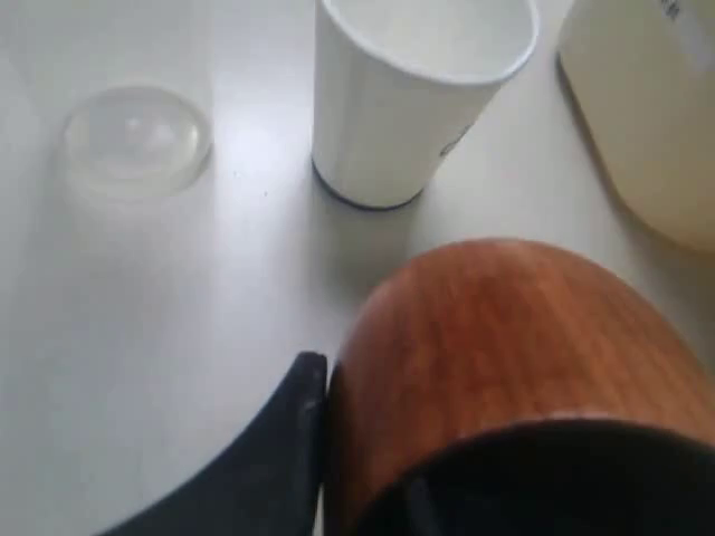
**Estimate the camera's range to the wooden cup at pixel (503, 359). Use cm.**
7.7 centimeters

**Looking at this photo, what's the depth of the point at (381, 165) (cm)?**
19.6 centimeters

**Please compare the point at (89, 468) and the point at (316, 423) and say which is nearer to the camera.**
the point at (316, 423)

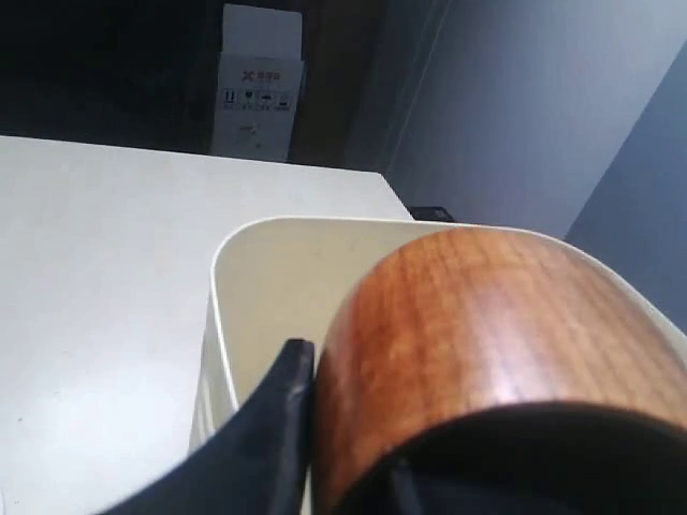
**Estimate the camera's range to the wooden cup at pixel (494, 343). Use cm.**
7.5 centimeters

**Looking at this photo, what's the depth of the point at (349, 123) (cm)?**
166.7 centimeters

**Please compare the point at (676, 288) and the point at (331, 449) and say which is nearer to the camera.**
the point at (331, 449)

